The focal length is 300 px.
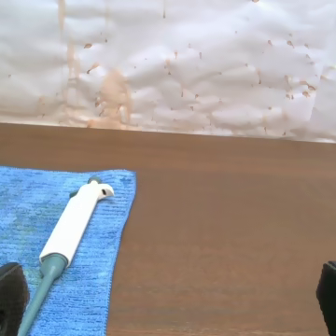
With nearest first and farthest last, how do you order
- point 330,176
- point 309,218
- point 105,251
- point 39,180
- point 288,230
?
point 105,251
point 288,230
point 309,218
point 39,180
point 330,176

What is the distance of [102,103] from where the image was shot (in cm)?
60.0

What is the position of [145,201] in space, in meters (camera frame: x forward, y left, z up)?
(0.417, 0.031, -0.046)

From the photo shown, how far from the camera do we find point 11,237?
334 mm

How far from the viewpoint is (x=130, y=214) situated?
39.0 cm

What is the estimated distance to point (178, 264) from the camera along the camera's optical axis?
1.058 ft

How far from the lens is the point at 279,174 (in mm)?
498

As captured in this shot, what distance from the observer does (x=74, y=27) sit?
53.8cm

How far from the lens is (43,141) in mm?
555

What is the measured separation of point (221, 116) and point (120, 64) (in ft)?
0.718

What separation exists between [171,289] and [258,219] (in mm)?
160

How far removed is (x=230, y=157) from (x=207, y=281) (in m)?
0.280

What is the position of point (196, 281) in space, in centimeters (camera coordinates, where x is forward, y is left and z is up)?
(30.4, -2.9, -11.4)

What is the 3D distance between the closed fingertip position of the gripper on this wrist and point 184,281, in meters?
0.222

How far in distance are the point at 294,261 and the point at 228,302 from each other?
101 millimetres

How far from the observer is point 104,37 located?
21.49 inches

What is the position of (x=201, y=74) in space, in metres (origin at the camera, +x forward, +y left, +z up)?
(0.572, -0.063, 0.177)

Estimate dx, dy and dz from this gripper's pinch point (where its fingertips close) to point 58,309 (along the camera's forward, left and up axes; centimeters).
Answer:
(16.7, 9.6, -8.8)

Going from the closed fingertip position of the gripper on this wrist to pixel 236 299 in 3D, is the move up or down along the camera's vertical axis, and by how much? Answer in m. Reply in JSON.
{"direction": "down", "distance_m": 0.090}

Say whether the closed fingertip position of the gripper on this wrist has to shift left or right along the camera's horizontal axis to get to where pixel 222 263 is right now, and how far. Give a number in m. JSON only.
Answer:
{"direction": "right", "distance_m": 0.059}

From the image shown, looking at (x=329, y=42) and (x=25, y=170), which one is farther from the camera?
(x=329, y=42)

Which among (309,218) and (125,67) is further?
(125,67)

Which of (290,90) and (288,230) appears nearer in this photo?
(288,230)

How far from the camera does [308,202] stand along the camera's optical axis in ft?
1.434

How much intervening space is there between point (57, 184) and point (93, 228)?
113 mm

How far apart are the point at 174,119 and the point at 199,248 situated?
1.084ft

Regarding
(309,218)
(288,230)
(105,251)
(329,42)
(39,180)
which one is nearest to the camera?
(105,251)
